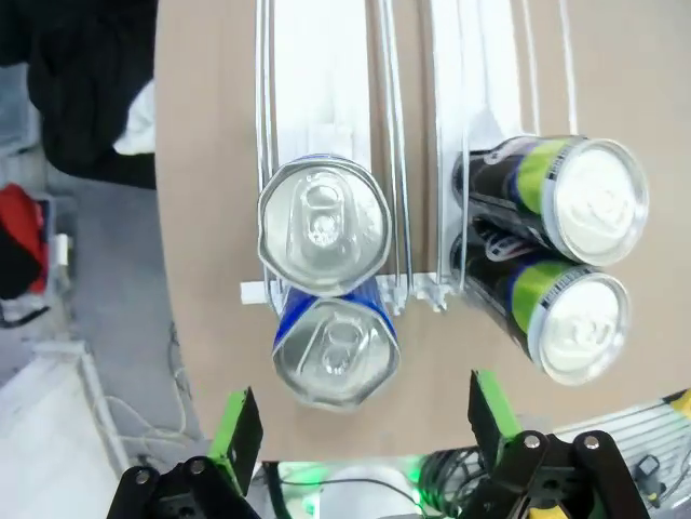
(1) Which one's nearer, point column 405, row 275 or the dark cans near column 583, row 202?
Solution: The dark cans near column 583, row 202
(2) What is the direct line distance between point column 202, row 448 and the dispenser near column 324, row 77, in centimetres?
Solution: 156cm
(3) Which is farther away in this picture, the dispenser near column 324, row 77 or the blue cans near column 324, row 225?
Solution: The dispenser
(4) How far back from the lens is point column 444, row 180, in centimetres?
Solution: 27cm
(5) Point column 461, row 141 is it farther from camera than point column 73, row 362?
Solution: No
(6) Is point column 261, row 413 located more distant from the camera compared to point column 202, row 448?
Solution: No
